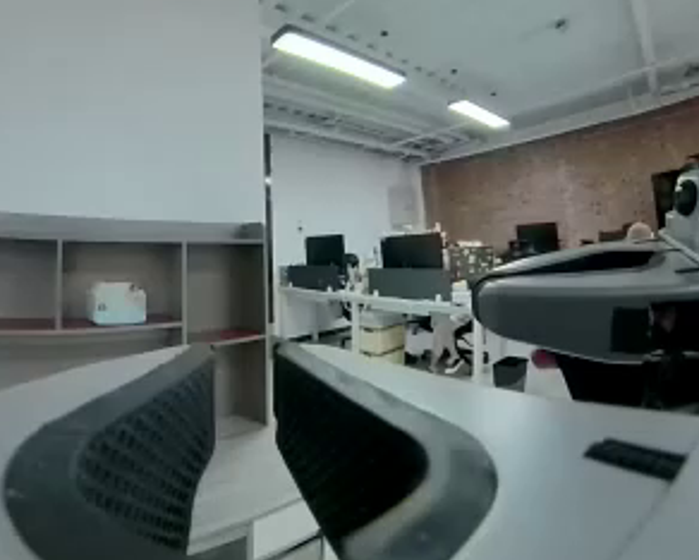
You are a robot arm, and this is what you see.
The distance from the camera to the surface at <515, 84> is 372.5cm.
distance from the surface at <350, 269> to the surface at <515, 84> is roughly 276.8cm
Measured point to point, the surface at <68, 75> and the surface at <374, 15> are 233.2cm apart.
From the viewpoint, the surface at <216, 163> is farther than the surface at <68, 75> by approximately 36.6cm.
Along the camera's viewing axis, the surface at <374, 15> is 224.2cm out.
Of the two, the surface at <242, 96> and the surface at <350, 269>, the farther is the surface at <350, 269>.
